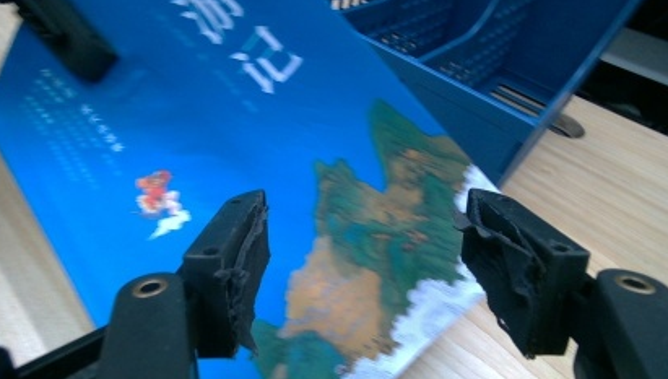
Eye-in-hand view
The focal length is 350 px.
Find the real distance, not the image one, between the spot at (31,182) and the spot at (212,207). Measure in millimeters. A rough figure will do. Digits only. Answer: 96
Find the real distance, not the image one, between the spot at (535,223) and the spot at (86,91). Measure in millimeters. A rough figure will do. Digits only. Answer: 201
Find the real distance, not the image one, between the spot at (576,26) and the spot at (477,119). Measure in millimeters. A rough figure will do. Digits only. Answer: 249
